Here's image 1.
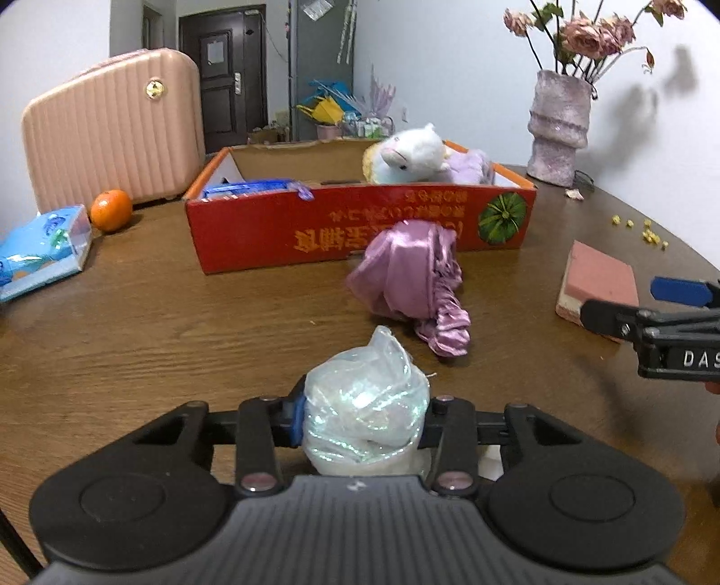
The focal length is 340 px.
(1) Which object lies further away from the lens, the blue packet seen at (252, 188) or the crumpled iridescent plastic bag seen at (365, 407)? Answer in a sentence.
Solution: In terms of distance to the camera, between the blue packet seen at (252, 188) and the crumpled iridescent plastic bag seen at (365, 407) the larger belongs to the blue packet.
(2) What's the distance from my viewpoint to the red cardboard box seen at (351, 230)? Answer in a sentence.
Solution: The picture puts the red cardboard box seen at (351, 230) at a depth of 27.6cm.
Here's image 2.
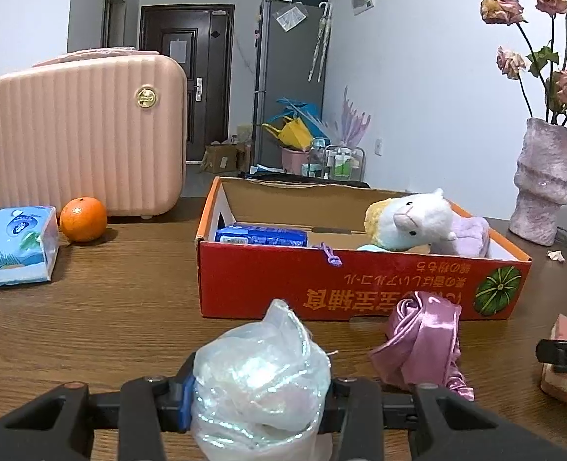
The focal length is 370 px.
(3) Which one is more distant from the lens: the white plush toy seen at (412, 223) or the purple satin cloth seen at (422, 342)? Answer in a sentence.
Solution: Given the white plush toy seen at (412, 223) and the purple satin cloth seen at (422, 342), the farther one from the lens is the white plush toy.
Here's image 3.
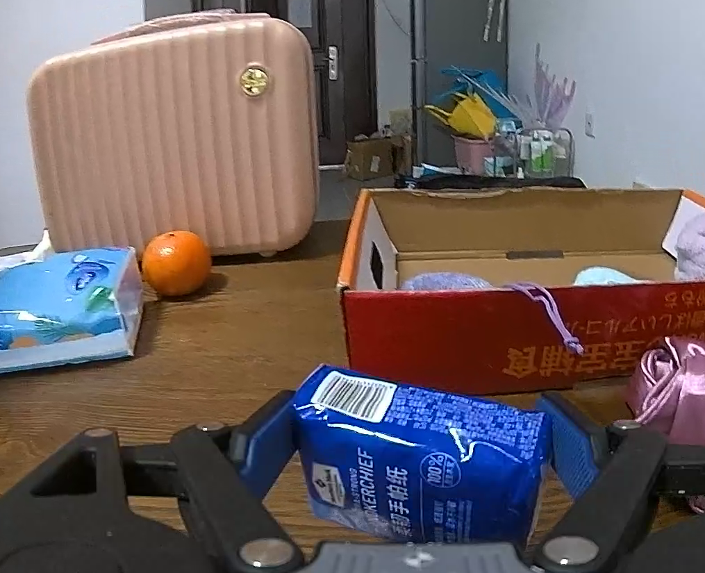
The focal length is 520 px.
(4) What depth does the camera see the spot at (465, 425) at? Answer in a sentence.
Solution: From the lens, the spot at (465, 425) is about 12.6cm away.
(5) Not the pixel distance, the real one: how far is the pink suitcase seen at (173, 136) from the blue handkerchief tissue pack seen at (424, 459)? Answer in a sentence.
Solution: A straight line from the pink suitcase seen at (173, 136) to the blue handkerchief tissue pack seen at (424, 459) would be 42.4cm long.
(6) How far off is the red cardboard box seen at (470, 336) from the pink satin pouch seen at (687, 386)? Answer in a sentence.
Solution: Measured in 3D, the distance from the pink satin pouch seen at (687, 386) to the red cardboard box seen at (470, 336) is 12.1cm.
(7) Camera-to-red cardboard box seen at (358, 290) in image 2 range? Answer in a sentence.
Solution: Seen from the camera, the red cardboard box seen at (358, 290) in image 2 lies at a depth of 29.9cm.
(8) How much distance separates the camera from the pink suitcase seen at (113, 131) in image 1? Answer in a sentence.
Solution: By my estimate, the pink suitcase seen at (113, 131) in image 1 is 33.3cm from the camera.
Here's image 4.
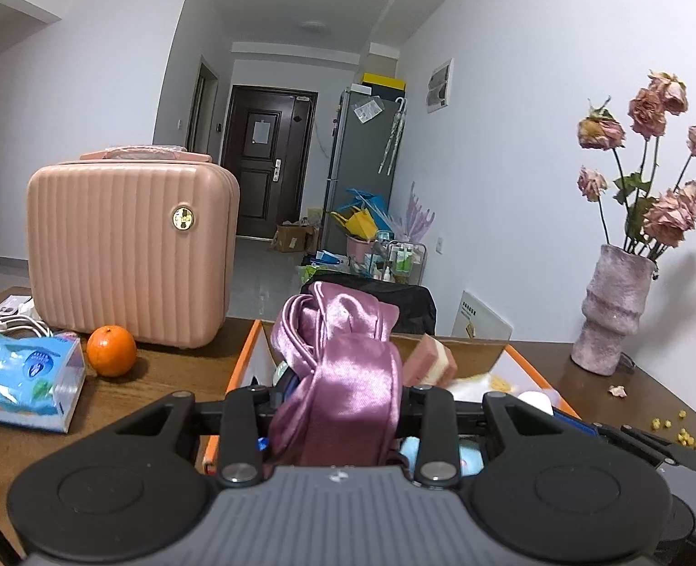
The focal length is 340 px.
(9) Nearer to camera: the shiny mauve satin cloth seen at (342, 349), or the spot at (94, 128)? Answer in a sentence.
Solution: Of the shiny mauve satin cloth seen at (342, 349) and the spot at (94, 128), nearest the camera position is the shiny mauve satin cloth seen at (342, 349).
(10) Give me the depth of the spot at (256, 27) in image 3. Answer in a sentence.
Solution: Relative to the camera, the spot at (256, 27) in image 3 sits at a depth of 42.1cm.
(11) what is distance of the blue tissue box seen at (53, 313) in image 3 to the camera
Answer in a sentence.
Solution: The depth of the blue tissue box seen at (53, 313) in image 3 is 32.4cm.
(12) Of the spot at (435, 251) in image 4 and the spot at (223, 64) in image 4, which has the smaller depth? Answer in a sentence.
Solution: Looking at the spot at (435, 251) in image 4 and the spot at (223, 64) in image 4, the camera sits closer to the spot at (435, 251) in image 4.
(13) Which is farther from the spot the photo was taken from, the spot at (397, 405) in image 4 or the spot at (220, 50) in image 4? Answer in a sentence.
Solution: Of the pair the spot at (397, 405) in image 4 and the spot at (220, 50) in image 4, the one farther out is the spot at (220, 50) in image 4.
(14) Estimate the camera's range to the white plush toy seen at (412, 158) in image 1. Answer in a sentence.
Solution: The range from the camera to the white plush toy seen at (412, 158) in image 1 is 27.7cm.
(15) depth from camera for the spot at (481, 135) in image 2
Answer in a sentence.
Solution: From where the picture was taken, the spot at (481, 135) in image 2 is about 109.3cm away.
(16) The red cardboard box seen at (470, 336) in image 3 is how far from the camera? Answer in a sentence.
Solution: The red cardboard box seen at (470, 336) in image 3 has a depth from the camera of 26.8cm.
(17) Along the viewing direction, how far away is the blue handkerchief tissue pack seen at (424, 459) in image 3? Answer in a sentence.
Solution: Relative to the camera, the blue handkerchief tissue pack seen at (424, 459) in image 3 sits at a depth of 12.2cm.
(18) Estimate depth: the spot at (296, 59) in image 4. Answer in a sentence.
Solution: Along the camera's viewing axis, the spot at (296, 59) in image 4 is 373.2cm out.
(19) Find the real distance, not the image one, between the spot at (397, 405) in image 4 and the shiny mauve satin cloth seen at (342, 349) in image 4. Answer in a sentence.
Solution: Measured in 3D, the distance from the spot at (397, 405) in image 4 to the shiny mauve satin cloth seen at (342, 349) in image 4 is 2.7cm.
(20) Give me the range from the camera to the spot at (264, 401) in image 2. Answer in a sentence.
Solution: The estimated depth of the spot at (264, 401) in image 2 from the camera is 9.6cm.
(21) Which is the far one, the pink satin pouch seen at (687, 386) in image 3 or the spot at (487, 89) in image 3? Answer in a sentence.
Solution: Out of the pink satin pouch seen at (687, 386) in image 3 and the spot at (487, 89) in image 3, the one further from the camera is the spot at (487, 89) in image 3.
